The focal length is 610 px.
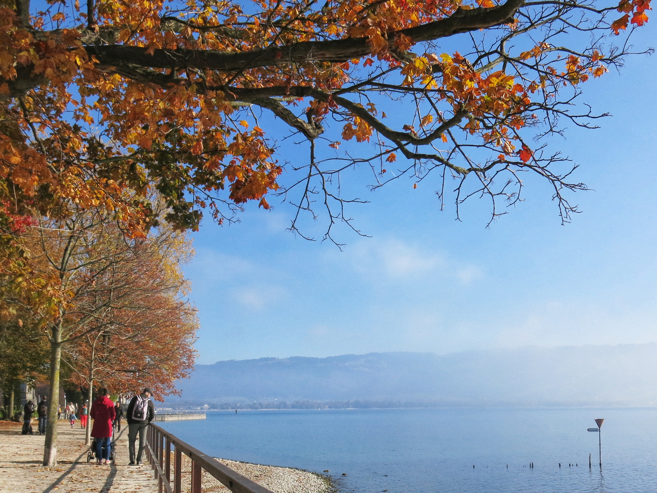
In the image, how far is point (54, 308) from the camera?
29.3 feet

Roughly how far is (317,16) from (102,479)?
10.3m

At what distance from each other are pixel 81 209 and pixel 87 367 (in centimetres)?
1732

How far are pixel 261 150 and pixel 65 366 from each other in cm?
2881

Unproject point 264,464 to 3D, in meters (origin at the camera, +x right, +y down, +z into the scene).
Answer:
(-5.33, 18.24, 51.12)

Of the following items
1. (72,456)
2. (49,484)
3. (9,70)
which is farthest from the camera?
(72,456)

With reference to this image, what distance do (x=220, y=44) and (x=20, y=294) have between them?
15.6 feet

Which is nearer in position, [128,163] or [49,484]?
[128,163]

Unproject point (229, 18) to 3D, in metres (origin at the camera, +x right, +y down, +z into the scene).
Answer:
(-1.23, -2.83, 7.64)

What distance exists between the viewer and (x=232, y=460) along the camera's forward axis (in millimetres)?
48086

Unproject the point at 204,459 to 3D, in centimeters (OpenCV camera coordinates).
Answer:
(-104, 179, 515)

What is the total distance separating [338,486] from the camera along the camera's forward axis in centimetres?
4154

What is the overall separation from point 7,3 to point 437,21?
4.12m

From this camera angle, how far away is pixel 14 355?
3032 cm

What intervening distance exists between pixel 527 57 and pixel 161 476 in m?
8.08

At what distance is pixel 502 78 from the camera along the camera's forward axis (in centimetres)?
617

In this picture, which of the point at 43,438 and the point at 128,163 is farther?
the point at 43,438

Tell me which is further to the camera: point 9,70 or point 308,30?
point 308,30

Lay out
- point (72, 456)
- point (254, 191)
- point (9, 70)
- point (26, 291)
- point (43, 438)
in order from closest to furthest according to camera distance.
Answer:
point (9, 70) < point (254, 191) < point (26, 291) < point (72, 456) < point (43, 438)

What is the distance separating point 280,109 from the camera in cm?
634

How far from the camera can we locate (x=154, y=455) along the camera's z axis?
12870 mm

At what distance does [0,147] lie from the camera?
5964mm

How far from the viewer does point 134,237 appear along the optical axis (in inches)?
384
